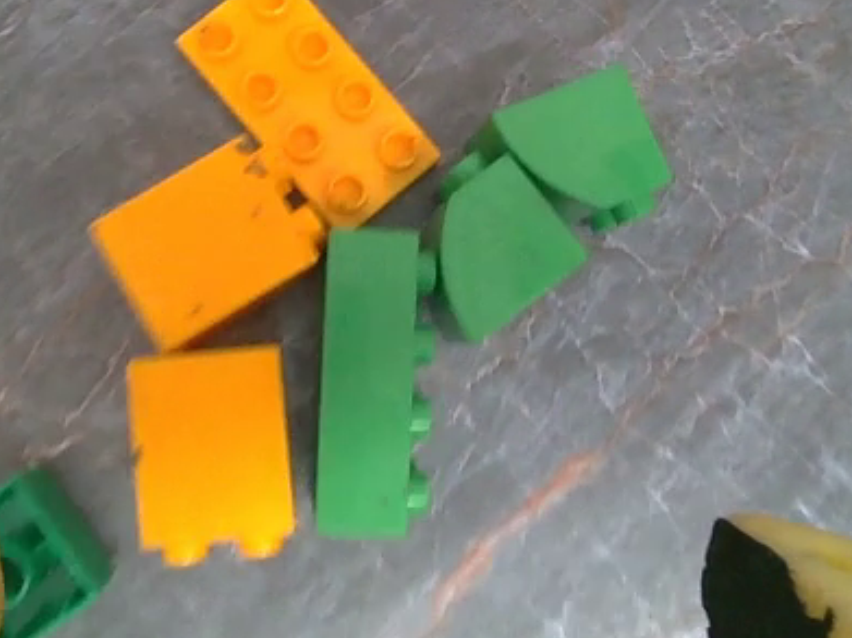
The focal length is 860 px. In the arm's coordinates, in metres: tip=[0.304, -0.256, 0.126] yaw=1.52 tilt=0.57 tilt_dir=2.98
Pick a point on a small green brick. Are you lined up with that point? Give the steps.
Small green brick: pixel (375, 342)
Where the gripper would land: (313, 463)
Gap right in the image ≈ 0.014 m
Gap up in the image ≈ 0.025 m
Image right, in the arm's axes = (cos(yaw), sin(yaw)) = (cos(1.52), sin(1.52)) = (0.051, 0.999)
Image up, in the arm's axes = (-sin(yaw), cos(yaw)) = (-0.999, 0.051)
Move = gap right × image right + gap up × image up = 0.014 × (0.051, 0.999) + 0.025 × (-0.999, 0.051) = (-0.024, 0.015) m
Goal = tip + move = (0.304, -0.256) + (-0.024, 0.015) = (0.280, -0.241) m
Distance to move = √((-0.024)² + 0.015²) = 0.028 m
Lined up (within 0.02 m)? 0.028 ≥ 0.02, so no
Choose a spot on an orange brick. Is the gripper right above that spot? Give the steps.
Orange brick: pixel (264, 48)
Where the gripper would land: (313, 463)
Gap right in the image ≈ -0.010 m
Gap up in the image ≈ 0.096 m
Image right, in the arm's axes = (cos(yaw), sin(yaw)) = (cos(1.52), sin(1.52)) = (0.051, 0.999)
Image up, in the arm's axes = (-sin(yaw), cos(yaw)) = (-0.999, 0.051)
Move = gap right × image right + gap up × image up = -0.010 × (0.051, 0.999) + 0.096 × (-0.999, 0.051) = (-0.096, -0.005) m
Goal = tip + move = (0.304, -0.256) + (-0.096, -0.005) = (0.208, -0.261) m
Distance to move = √((-0.096)² + (-0.005)²) = 0.096 m
Lined up (within 0.02 m)? 0.096 ≥ 0.02, so no
